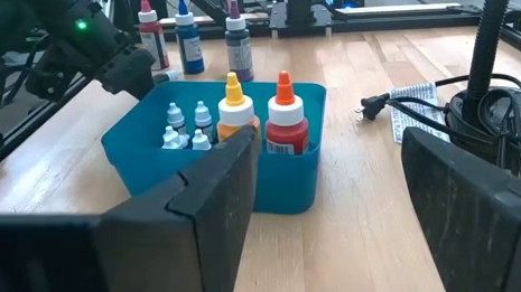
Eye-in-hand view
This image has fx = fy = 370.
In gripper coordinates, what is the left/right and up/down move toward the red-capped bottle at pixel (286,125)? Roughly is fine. Left: 2 cm, then down: 6 cm
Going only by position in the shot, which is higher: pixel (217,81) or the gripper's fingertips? Pixel (217,81)
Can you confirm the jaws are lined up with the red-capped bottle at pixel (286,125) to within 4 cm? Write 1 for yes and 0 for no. 0
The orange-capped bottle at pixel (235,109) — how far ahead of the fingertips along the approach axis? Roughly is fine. About 16 cm
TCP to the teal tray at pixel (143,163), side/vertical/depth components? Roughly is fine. Left: 13 cm, then down: 10 cm, then forward: 15 cm
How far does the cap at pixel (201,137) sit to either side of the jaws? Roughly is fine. Left: 10 cm
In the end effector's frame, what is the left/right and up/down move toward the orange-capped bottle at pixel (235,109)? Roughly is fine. Left: 6 cm, then down: 5 cm
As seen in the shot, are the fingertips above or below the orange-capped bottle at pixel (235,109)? Below
